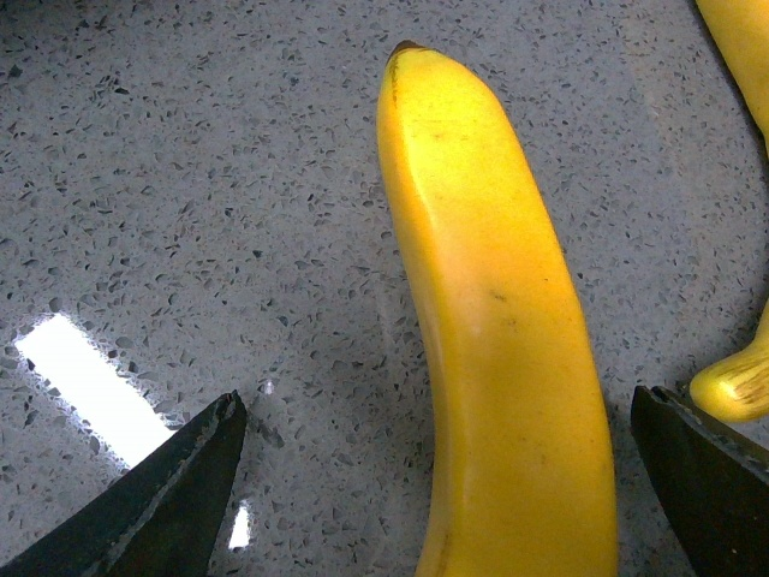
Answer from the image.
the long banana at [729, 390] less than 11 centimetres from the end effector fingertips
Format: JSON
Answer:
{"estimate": true}
